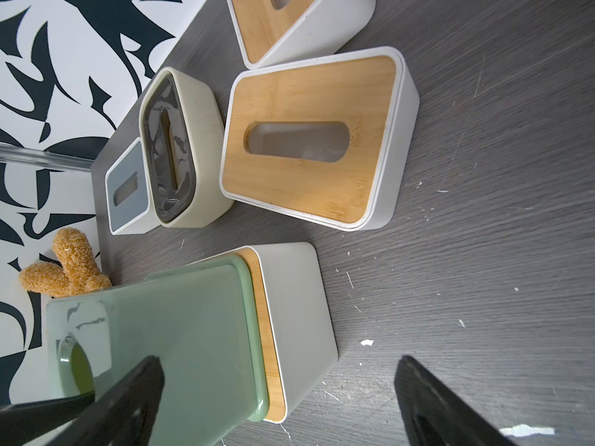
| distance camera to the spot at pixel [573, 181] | 0.17 metres |
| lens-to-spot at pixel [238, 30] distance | 0.26 metres |
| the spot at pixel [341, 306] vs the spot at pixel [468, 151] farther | the spot at pixel [341, 306] |
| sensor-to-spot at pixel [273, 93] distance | 0.24 metres |
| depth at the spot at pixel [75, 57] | 0.45 metres |
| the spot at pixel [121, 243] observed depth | 0.61 metres |
